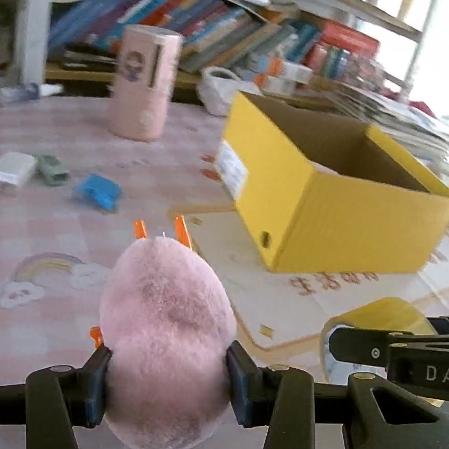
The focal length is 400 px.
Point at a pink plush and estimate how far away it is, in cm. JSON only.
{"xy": [166, 314], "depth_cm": 12.3}
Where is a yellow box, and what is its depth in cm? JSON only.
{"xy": [377, 216], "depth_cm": 36.4}
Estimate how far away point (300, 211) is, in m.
0.34
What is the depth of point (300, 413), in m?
0.08
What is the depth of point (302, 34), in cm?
81.4
